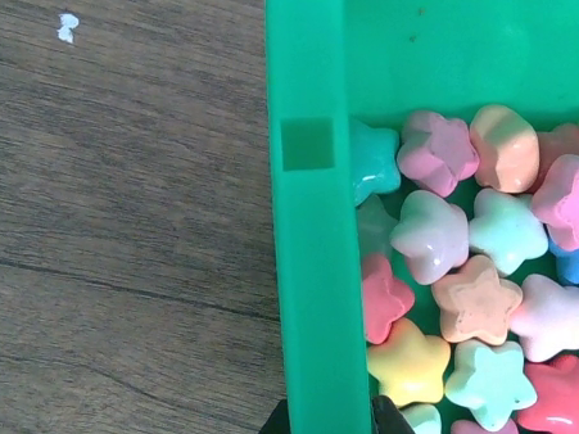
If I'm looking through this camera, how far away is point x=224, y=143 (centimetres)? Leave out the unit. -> 14.5
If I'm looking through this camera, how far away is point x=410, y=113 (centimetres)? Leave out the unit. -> 13.0
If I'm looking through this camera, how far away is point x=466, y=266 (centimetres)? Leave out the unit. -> 12.6
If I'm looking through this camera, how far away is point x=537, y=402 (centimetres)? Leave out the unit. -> 12.3
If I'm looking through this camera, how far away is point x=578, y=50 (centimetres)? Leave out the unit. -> 10.6
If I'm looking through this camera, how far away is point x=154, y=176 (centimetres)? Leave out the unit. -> 14.3
